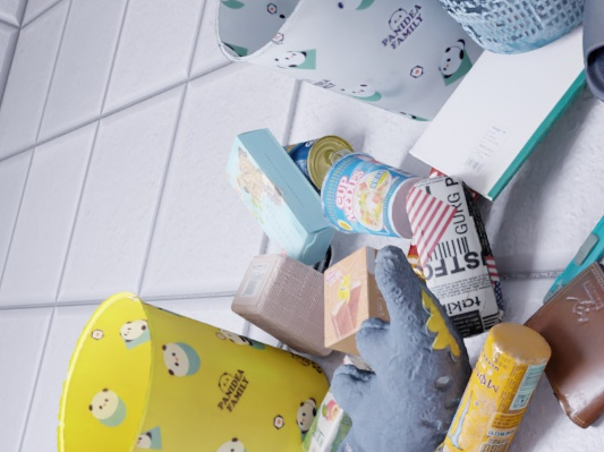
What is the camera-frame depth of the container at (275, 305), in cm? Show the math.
Opposite edges: (231, 302), (331, 352)
Actual span across the view: about 13.4 cm
Span in pixels = sqrt((331 - 231)^2 + (352 - 302)^2) = 112 px
Focal length: about 1040 px
Depth = focal length * actual span / span in pixels = 1040 * 13.4 / 112 = 124.4 cm
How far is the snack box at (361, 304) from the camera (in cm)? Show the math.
Opposite edges: (358, 249), (358, 363)
Actual span across the view: about 12.5 cm
Span in pixels = 363 - 249 = 114 px
Depth = focal length * actual span / span in pixels = 1040 * 12.5 / 114 = 114.0 cm
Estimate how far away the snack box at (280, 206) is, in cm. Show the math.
Opposite edges: (234, 139), (325, 259)
Actual span across the view: about 18.8 cm
Span in pixels = sqrt((325 - 234)^2 + (259 - 139)^2) = 151 px
Depth = focal length * actual span / span in pixels = 1040 * 18.8 / 151 = 129.5 cm
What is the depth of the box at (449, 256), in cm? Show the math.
Opposite edges: (426, 178), (474, 335)
Actual span across the view: about 16.5 cm
Span in pixels = sqrt((474 - 426)^2 + (335 - 178)^2) = 164 px
Depth = focal length * actual span / span in pixels = 1040 * 16.5 / 164 = 104.6 cm
